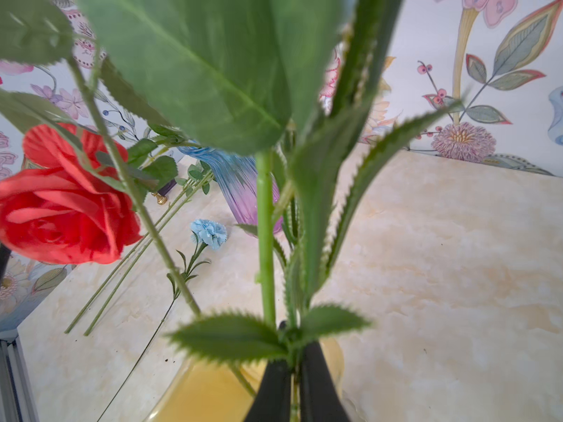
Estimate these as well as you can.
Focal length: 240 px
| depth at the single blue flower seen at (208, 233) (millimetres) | 461 |
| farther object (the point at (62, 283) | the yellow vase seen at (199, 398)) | point at (62, 283) |
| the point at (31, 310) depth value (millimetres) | 636 |
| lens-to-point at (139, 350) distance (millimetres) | 434 |
